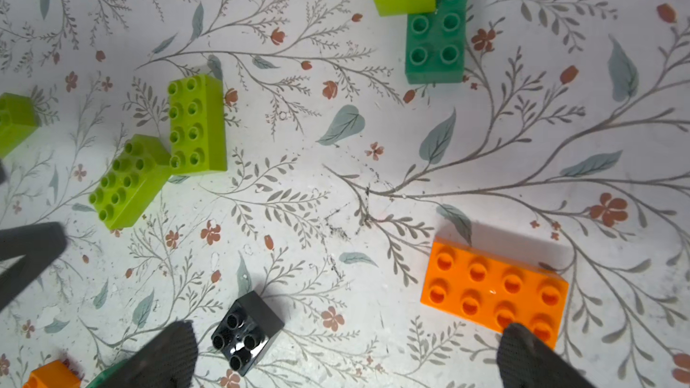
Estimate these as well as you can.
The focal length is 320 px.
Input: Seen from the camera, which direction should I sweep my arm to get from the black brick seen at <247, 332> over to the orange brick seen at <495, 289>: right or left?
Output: right
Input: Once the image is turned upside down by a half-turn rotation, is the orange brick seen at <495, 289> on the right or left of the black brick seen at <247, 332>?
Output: left
